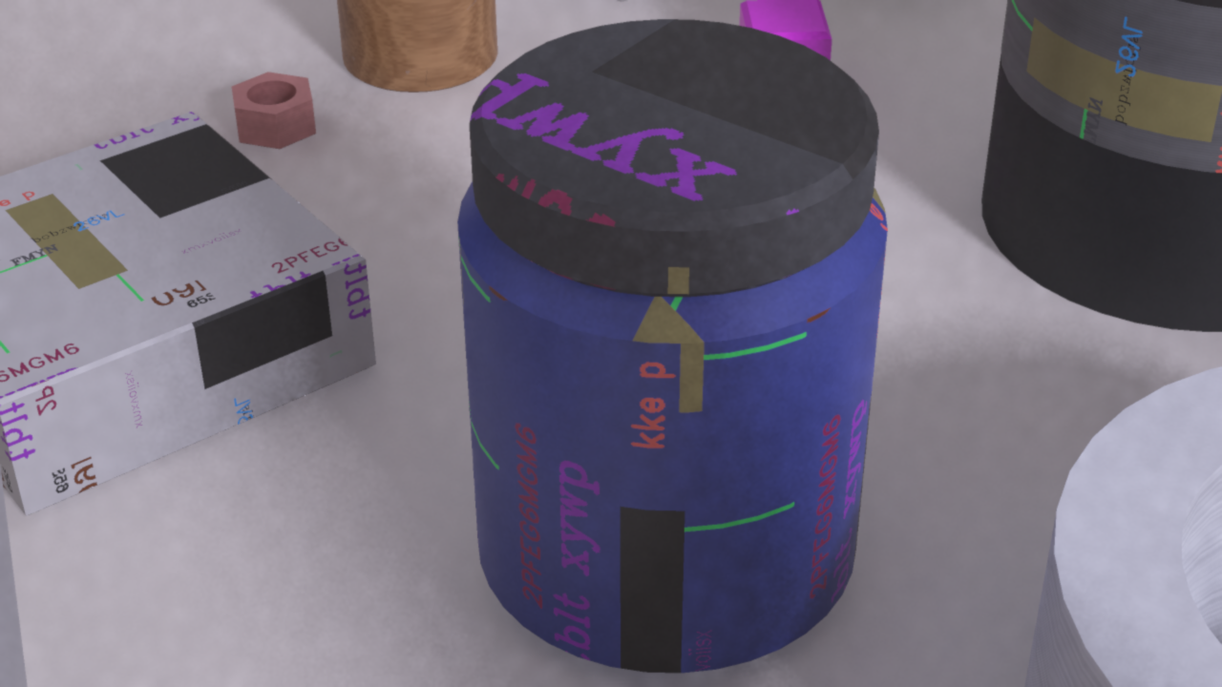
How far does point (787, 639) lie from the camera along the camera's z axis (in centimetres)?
32.6

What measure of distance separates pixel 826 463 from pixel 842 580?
35 millimetres

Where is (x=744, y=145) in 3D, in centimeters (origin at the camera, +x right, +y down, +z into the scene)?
(2.0, -3.0, 28.7)

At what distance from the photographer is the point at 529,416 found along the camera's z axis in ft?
0.983

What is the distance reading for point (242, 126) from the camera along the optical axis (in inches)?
18.55

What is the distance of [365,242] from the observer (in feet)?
1.439

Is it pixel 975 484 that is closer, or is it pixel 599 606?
pixel 599 606

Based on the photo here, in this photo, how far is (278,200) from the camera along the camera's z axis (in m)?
0.400

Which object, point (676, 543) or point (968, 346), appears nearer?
point (676, 543)

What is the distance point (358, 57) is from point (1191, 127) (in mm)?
217

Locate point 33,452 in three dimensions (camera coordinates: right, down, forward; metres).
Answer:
(-0.109, 0.021, 0.356)

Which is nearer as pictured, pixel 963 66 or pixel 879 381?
pixel 879 381

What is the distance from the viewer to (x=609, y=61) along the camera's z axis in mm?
308

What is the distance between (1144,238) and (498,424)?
0.163 m

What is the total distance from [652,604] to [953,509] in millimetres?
79

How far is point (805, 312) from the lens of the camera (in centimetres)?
28.5

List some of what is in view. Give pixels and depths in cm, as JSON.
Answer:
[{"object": "jar", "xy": [670, 339], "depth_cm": 28.0}]

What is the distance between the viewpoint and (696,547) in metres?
0.305
